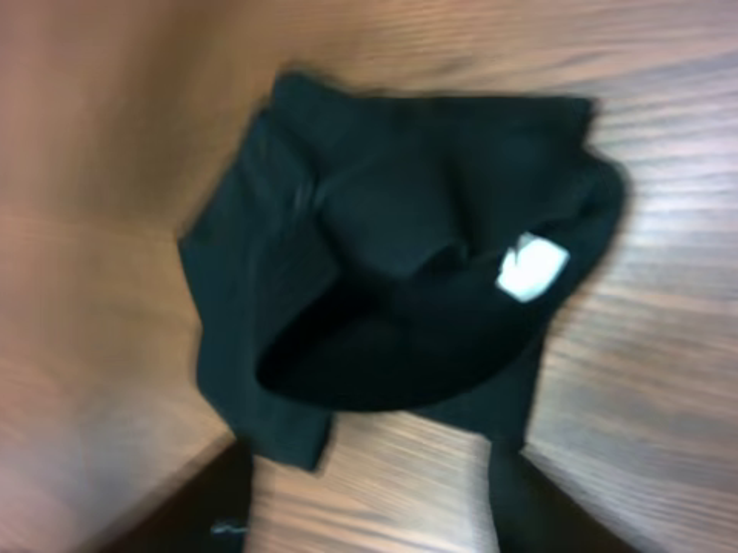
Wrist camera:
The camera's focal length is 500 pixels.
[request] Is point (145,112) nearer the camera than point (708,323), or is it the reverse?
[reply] Point (708,323)
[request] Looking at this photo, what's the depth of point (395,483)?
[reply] 31 cm
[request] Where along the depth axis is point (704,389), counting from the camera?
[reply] 24 cm
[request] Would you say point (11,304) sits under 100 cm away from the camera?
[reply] Yep
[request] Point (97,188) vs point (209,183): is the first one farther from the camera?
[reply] Yep
